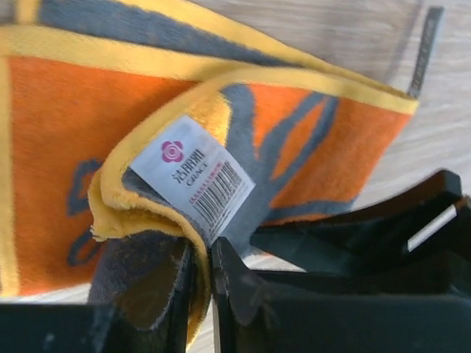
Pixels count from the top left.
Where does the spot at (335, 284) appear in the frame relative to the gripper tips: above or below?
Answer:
Below
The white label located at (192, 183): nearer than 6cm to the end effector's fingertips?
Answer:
Yes
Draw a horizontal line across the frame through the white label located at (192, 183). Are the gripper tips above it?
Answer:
No
